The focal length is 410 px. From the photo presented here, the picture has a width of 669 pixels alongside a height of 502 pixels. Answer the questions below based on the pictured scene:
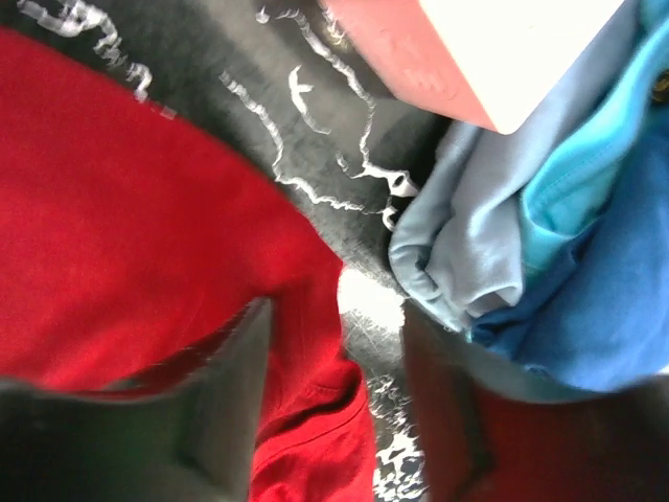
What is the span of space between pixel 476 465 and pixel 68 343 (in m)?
0.133

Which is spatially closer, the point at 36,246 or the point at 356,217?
the point at 36,246

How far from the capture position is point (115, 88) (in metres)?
0.117

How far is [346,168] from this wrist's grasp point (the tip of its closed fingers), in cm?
6.2

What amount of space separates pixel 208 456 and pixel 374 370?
0.172 m

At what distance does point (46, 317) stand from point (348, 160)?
123mm

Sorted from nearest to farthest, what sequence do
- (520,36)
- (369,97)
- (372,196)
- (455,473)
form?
(455,473), (520,36), (369,97), (372,196)

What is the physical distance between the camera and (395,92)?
167mm

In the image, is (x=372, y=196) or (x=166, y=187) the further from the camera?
(x=372, y=196)

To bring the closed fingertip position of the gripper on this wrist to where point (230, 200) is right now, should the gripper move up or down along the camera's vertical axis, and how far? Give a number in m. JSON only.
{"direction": "up", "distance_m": 0.038}

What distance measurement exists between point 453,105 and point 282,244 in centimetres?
7.5

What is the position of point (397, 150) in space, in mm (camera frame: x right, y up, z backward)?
(27, 47, -184)

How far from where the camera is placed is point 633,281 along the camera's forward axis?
153 millimetres

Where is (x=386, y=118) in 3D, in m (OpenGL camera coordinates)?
(0.020, 0.058, -0.174)

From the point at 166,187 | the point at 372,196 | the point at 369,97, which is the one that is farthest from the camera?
the point at 372,196

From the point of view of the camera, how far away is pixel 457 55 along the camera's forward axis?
0.359ft

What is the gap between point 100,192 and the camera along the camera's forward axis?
12.4cm

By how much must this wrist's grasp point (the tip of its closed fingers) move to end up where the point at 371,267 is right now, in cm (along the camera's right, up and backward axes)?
(1.8, 1.3, -5.7)

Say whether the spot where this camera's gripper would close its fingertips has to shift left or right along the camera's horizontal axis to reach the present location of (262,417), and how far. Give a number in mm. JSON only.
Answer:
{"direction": "left", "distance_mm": 25}

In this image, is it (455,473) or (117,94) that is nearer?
(455,473)

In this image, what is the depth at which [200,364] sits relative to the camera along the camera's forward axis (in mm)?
87

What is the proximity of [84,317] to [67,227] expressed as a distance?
0.032 metres

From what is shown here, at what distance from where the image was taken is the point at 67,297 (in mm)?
133

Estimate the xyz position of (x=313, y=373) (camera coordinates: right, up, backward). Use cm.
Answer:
(-1.0, -4.4, -15.2)

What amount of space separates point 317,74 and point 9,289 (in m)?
0.123

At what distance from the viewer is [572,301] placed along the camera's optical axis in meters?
0.153

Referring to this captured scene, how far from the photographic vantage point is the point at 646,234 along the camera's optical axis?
0.498 feet
